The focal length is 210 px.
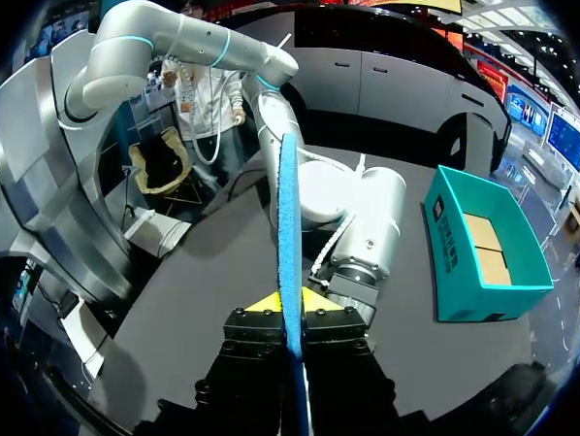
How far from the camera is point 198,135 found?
1.072 metres

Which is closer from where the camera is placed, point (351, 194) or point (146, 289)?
point (351, 194)

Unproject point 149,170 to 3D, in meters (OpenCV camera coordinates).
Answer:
(-1.351, -0.450, 1.612)

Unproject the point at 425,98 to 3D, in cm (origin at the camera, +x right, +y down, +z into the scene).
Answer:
(148.2, -131.1, 161.8)

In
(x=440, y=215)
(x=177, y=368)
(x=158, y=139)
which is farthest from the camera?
(x=158, y=139)

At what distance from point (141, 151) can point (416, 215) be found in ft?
6.924

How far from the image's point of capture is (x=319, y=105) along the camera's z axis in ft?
7.156

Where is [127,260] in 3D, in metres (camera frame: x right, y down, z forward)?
(-0.640, 0.170, 0.612)

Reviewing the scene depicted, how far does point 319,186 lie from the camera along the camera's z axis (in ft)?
1.000

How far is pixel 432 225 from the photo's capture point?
43.8cm

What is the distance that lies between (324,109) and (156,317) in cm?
247.7

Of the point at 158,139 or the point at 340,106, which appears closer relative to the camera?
the point at 158,139

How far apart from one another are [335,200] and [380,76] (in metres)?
2.224

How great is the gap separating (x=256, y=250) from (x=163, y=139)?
6.035 feet

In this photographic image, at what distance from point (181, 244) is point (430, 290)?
0.587m

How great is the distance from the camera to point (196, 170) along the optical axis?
1.236 metres

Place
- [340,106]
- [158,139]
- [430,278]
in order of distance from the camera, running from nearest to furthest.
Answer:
[430,278]
[158,139]
[340,106]

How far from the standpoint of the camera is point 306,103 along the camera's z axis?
87.39 inches

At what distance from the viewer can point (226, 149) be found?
1.159 metres

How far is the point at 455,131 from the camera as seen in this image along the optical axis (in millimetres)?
1595

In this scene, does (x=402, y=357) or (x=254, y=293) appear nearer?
(x=402, y=357)

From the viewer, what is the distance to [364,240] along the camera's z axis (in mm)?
273

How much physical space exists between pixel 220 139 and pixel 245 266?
37.54 inches
